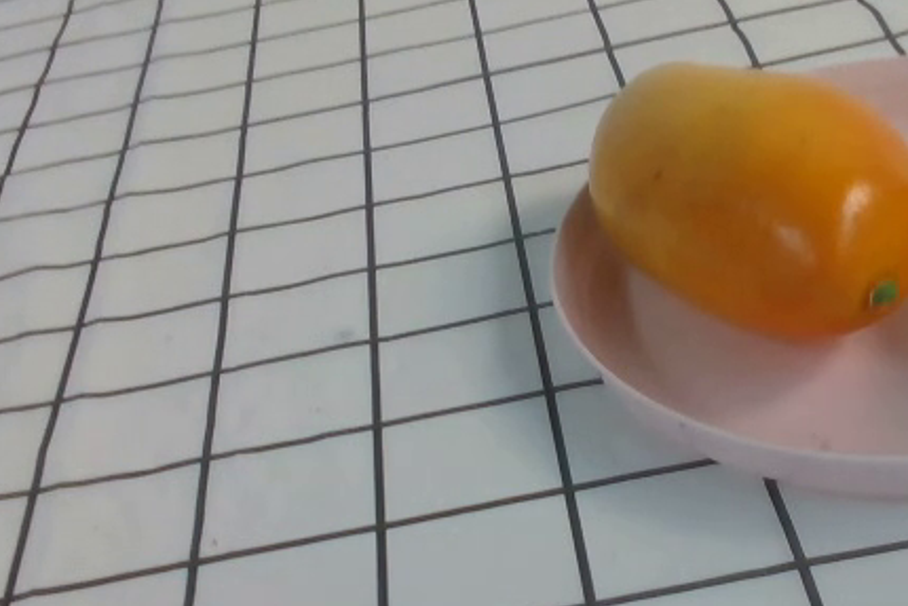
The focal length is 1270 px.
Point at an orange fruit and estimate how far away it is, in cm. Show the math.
Position in the image: (761, 197)
Opposite edges: (728, 321), (792, 76)
Span in the image = √((792 - 728)² + (321 - 76)²) = 253 px
Physical span ≈ 6.2 cm
Distance from the camera = focal length · physical span / span in the image = 1270 · 6.2 / 253 = 31.1 cm
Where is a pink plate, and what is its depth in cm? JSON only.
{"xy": [866, 440], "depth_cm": 30.1}
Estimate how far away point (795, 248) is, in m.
0.292
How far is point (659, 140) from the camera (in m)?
0.323
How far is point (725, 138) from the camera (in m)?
0.308
